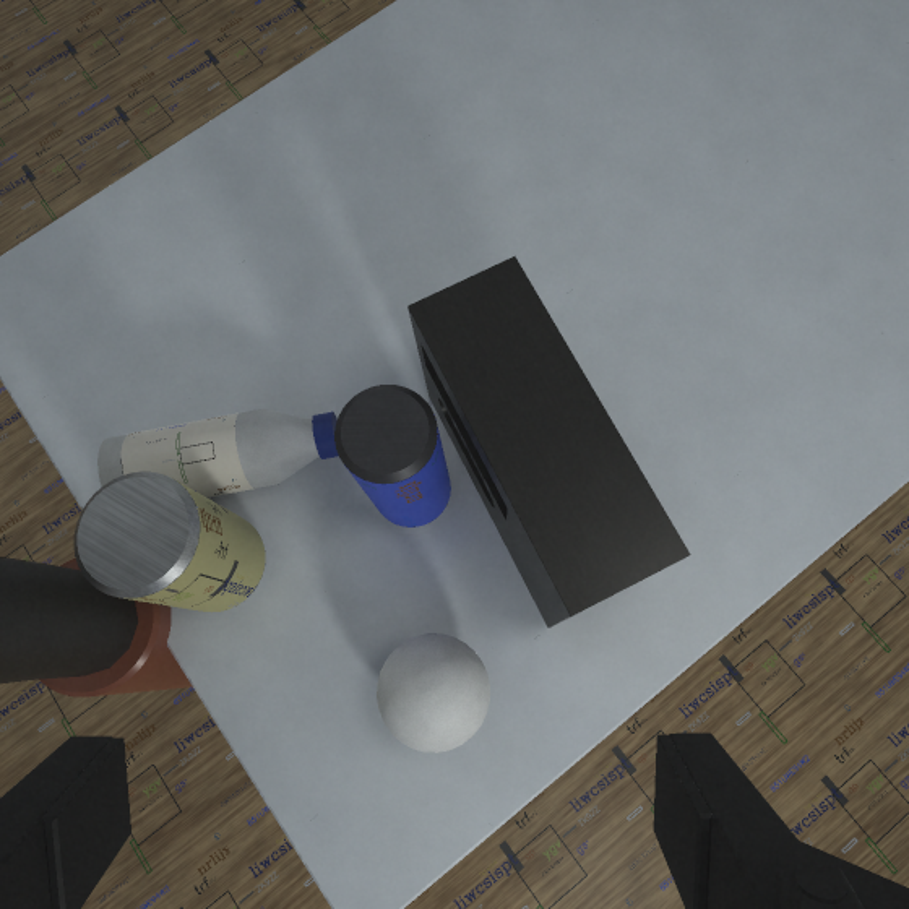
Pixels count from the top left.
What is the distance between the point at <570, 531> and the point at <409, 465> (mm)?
85 mm.
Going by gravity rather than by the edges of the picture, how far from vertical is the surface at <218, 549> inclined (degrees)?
0°.
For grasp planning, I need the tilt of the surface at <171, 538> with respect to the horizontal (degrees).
0°.
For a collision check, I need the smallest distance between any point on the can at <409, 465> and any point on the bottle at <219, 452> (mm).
22 mm.
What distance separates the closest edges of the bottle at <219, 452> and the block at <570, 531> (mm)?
64 mm.
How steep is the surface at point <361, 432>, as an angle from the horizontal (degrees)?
0°.
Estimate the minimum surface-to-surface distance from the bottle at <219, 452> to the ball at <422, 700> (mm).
127 mm.
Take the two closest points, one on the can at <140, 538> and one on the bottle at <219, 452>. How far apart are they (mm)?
7 mm.
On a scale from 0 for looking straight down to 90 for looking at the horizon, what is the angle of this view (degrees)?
16°.
